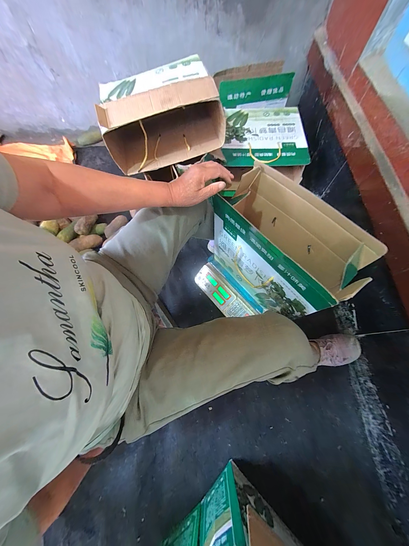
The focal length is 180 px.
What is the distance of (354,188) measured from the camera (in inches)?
25.19

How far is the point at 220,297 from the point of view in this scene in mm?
724

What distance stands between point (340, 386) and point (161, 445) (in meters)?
0.62

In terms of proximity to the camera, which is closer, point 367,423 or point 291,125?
point 367,423

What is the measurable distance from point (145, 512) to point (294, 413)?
0.52m

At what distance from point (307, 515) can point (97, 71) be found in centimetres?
196.3

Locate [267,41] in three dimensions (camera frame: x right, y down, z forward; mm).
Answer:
(301, -1102, 855)

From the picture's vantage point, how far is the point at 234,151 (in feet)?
2.37

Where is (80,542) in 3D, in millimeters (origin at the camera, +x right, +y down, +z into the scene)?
(-334, 726, 484)

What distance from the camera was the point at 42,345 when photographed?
173 mm

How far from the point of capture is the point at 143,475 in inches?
21.57

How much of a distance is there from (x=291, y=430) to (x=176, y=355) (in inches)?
21.41

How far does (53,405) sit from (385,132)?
0.87 meters

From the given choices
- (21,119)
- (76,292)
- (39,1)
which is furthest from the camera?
(21,119)

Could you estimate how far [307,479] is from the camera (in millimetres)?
533

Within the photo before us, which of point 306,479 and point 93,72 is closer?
point 306,479

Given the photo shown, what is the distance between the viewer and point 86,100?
3.351 feet

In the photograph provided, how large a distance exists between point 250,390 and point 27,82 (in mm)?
1806

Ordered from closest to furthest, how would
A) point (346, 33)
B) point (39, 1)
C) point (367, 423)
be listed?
point (367, 423), point (346, 33), point (39, 1)

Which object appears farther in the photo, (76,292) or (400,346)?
(400,346)

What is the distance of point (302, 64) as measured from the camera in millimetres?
893

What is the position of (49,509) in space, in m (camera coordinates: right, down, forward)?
(-0.234, 0.356, 0.270)

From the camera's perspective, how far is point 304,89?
0.91 m
